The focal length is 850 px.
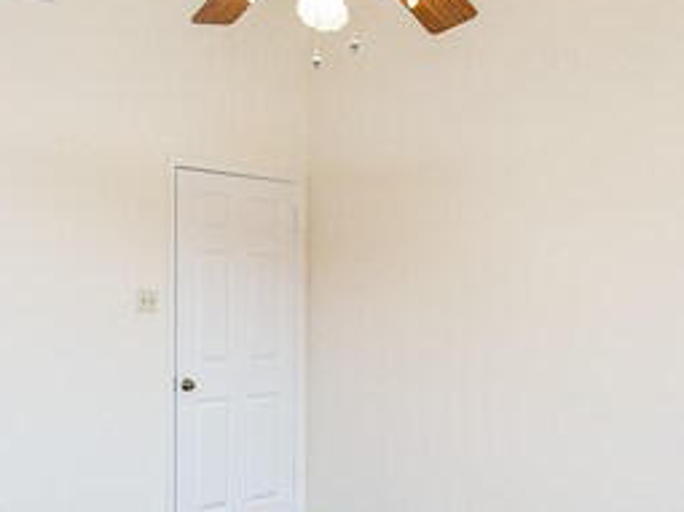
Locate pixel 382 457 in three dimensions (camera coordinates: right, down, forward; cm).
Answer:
(21, 107, 441)

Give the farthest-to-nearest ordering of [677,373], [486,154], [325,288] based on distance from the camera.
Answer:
[325,288] → [486,154] → [677,373]

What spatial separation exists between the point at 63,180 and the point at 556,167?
2.18 meters

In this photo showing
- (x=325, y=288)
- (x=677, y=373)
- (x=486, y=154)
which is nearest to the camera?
(x=677, y=373)

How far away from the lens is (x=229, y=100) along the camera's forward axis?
4.52m

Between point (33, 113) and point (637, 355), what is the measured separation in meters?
2.75

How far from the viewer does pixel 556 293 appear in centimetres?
371

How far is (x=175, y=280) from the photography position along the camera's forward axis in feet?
14.0

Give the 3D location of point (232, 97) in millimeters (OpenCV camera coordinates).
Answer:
(-578, -809, 4528)

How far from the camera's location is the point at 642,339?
341 centimetres

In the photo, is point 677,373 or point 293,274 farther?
point 293,274

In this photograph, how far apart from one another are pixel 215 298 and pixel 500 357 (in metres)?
1.50

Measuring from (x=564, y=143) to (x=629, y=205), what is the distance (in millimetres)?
415

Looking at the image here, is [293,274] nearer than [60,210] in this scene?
No

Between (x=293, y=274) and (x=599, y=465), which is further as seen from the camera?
(x=293, y=274)

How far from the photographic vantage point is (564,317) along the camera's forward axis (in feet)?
12.0

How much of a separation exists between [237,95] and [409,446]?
2031 millimetres

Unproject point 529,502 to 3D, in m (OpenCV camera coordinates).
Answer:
(0.84, 1.11, 3.76)

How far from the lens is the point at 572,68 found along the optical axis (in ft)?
12.2

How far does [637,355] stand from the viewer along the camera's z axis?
3.42m

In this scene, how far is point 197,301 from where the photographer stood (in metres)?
4.35

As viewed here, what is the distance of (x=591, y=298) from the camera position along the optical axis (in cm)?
358

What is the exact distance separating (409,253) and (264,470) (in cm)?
144
